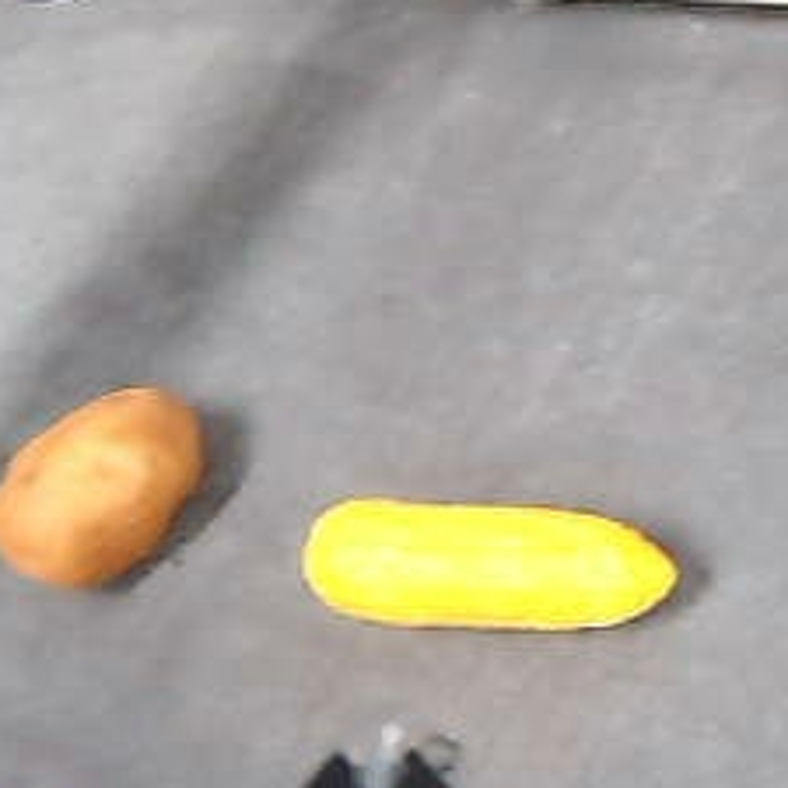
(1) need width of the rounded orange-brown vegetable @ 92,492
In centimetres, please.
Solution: 6.2 cm.
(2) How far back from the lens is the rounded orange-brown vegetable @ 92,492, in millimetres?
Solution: 607 mm.
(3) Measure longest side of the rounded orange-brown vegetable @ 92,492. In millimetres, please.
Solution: 92 mm.
